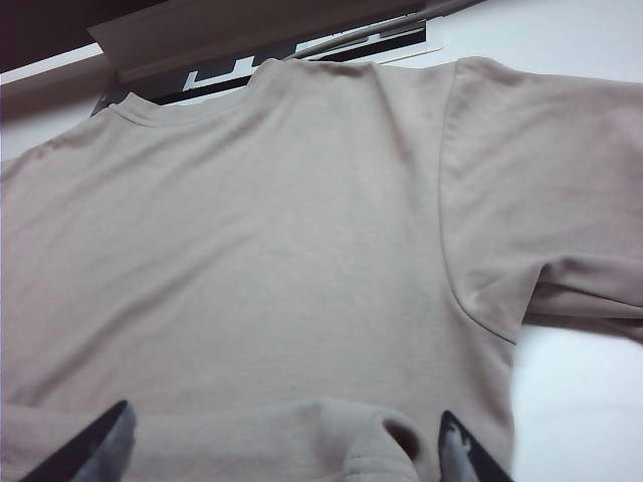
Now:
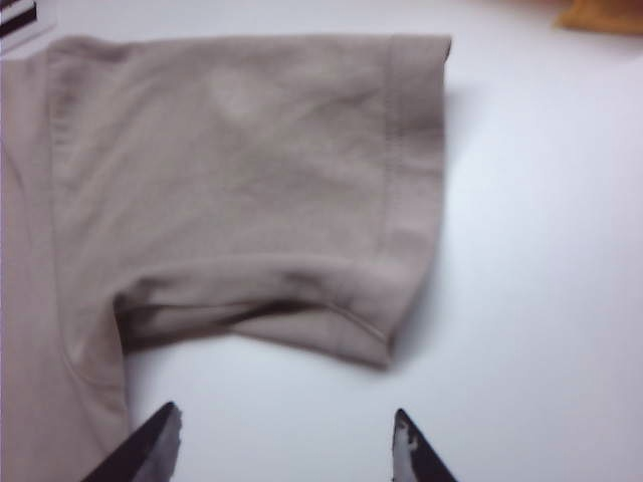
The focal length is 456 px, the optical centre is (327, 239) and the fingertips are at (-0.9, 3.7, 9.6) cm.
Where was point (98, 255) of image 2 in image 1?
[487, 233]
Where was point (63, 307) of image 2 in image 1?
[451, 264]
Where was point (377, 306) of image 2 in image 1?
out of view
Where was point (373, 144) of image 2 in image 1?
out of view
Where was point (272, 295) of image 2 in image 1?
out of view
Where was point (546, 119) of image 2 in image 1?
out of view
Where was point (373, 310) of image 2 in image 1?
out of view
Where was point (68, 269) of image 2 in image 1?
[454, 237]
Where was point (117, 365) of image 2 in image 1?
[518, 324]
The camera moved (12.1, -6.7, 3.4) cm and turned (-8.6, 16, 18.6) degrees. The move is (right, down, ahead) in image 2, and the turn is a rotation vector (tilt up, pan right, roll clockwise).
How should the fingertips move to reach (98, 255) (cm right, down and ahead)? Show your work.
Same point in image 1: (487, 233)
Lens distortion: small
Without the rotation = (487, 233) rotated by (8.6, -16, -18.6) degrees = (337, 138)
Disparity in x = 337 - 98 = 239 px
Pixels from centre = 337 - 327 = 10 px
Depth = (focal length × move right - pixels from centre × move ahead) / disparity = (456 × 12.1 - 10 × 3.4) / 239 = (5517.6 - 34) / 239 = 5483.6 / 239 = 22.9 cm
Right of the camera = (x - centre x) × depth / focal length = (98 - 327) × 22.9 / 456 = -11.5 cm
Down from the camera = (y - centre y) × depth / focal length = (255 - 239) × 22.9 / 456 = 0.8 cm
Offset = (right, down, depth) - fingertips = (-11.5, 0.8, 22.9) - (-0.9, 3.7, 9.6) = (-10.6, -2.9, 13.3) cm
Is that point where the fingertips would close? no
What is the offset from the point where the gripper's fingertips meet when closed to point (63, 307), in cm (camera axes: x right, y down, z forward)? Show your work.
Same point in image 1: (451, 264)
Lens distortion: small
Without the rotation = (451, 264) rotated by (8.6, -16, -18.6) degrees = (314, 177)
Disparity in x = 314 - 63 = 251 px
Pixels from centre = 314 - 327 = -13 px
Depth = (focal length × move right - pixels from centre × move ahead) / disparity = (456 × 12.1 - (-13) × 3.4) / 251 = (5517.6 - (-44.2)) / 251 = 5561.8 / 251 = 22.2 cm
Right of the camera ≈ -12.7 cm
Down from the camera ≈ 3.3 cm
Offset = (right, down, depth) - fingertips = (-12.7, 3.3, 22.2) - (-0.9, 3.7, 9.6) = (-11.8, -0.4, 12.6) cm
Is that point where the fingertips would close? no
